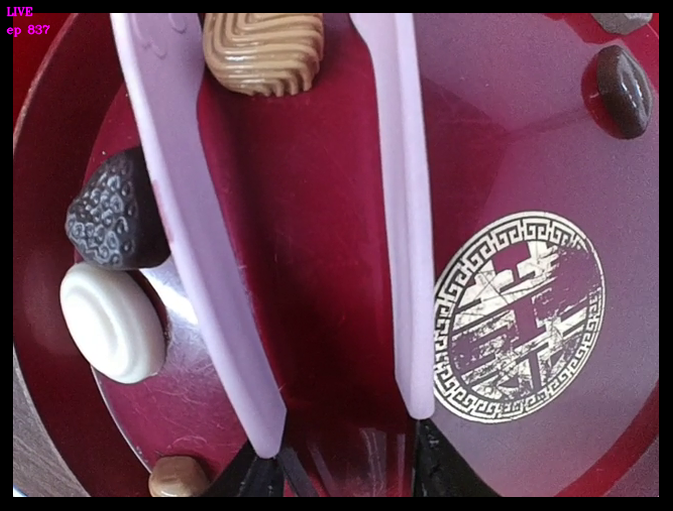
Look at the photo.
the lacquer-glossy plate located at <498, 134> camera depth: 85 millimeters.
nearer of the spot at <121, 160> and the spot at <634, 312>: The spot at <121, 160>.
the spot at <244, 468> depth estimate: 65 millimeters.
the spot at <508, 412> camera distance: 98 millimeters.
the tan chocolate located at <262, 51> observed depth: 66 millimeters.
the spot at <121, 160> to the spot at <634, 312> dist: 174 millimeters.
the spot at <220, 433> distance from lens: 94 millimeters.
